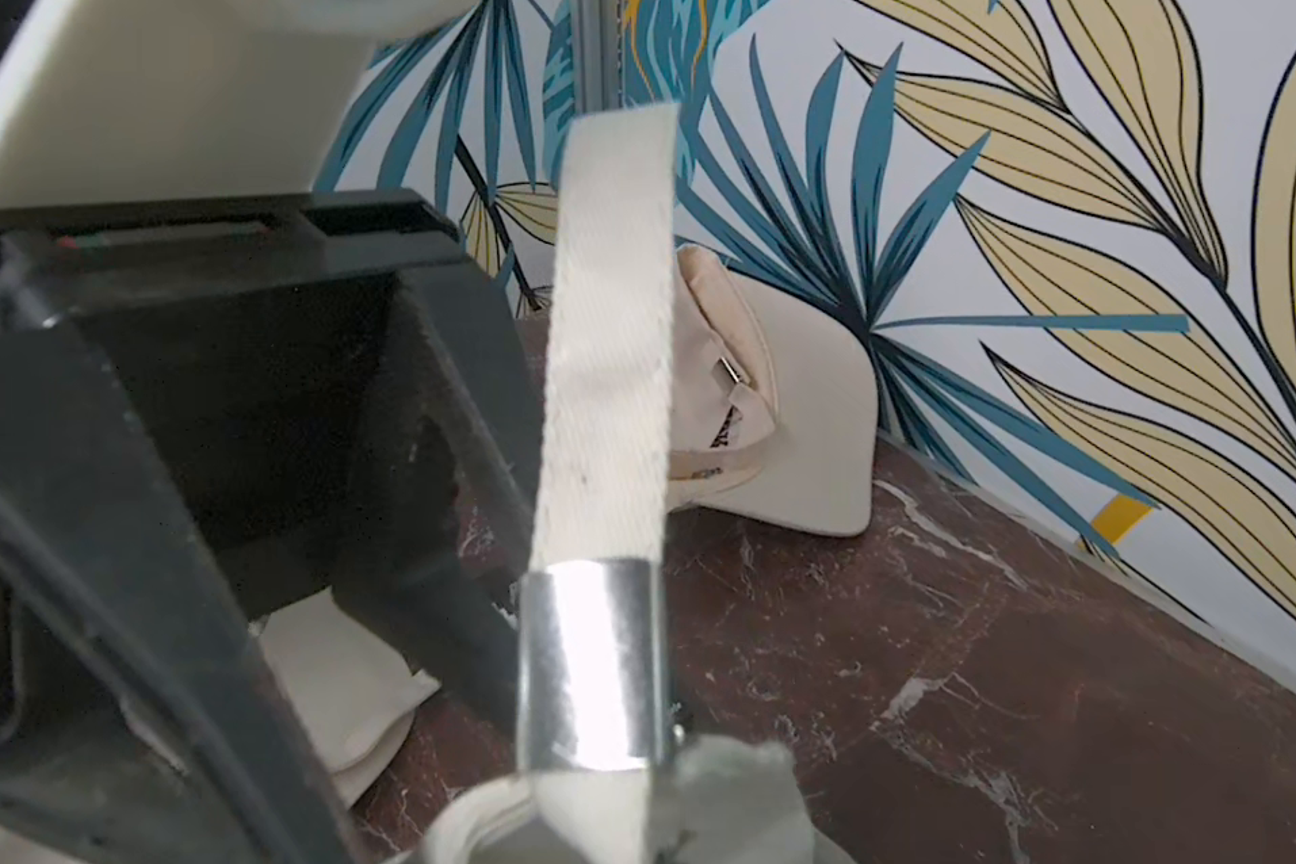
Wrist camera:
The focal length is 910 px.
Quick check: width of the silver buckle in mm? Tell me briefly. Probably around 15 millimetres.
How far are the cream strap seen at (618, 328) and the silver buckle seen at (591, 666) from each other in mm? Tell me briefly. Somewhere around 35 millimetres.
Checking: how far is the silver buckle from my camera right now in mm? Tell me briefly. 93 millimetres from the camera.
